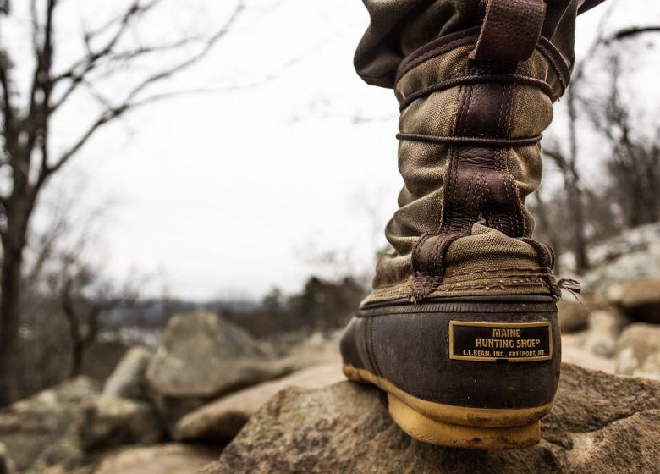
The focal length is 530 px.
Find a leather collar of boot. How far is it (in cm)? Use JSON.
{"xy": [482, 75], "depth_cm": 28.7}
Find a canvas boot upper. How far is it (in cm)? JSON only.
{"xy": [471, 167], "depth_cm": 29.0}
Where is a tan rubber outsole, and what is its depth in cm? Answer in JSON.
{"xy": [457, 420], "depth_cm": 26.5}
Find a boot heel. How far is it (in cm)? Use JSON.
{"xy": [460, 432], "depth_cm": 27.0}
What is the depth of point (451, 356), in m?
0.27
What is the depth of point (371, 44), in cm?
35.4
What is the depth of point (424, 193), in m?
0.32
